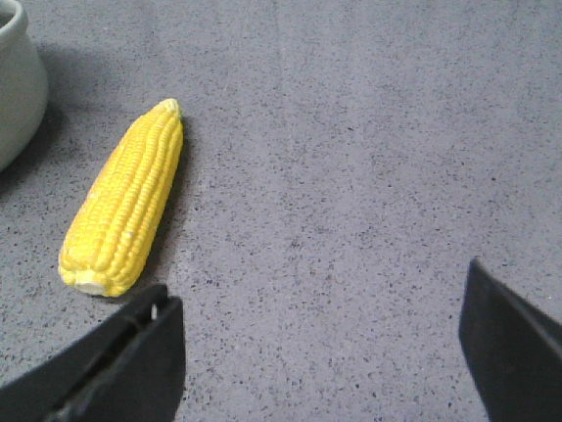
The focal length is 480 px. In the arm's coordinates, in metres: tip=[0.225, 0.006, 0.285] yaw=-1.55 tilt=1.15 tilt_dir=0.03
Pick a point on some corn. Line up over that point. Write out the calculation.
Corn: at (125, 205)
Where the gripper would land: below the picture
Offset right in the picture ≈ -0.128 m
Offset up in the picture ≈ 0.154 m
Picture right, in the arm's axes = (cos(yaw), sin(yaw)) = (cos(-1.55), sin(-1.55)) = (0.021, -1.000)
Picture up, in the arm's axes = (-sin(yaw), cos(yaw)) = (1.000, 0.021)
Move = offset right · picture right + offset up · picture up = -0.128 · (0.021, -1.000) + 0.154 · (1.000, 0.021) = (0.151, 0.131) m
Target = tip + move = (0.225, 0.006) + (0.151, 0.131) = (0.376, 0.137) m
Length of the move = √(0.151² + 0.131²) = 0.200 m
Lined up already (within 0.02 m)? 0.200 ≥ 0.02, so no
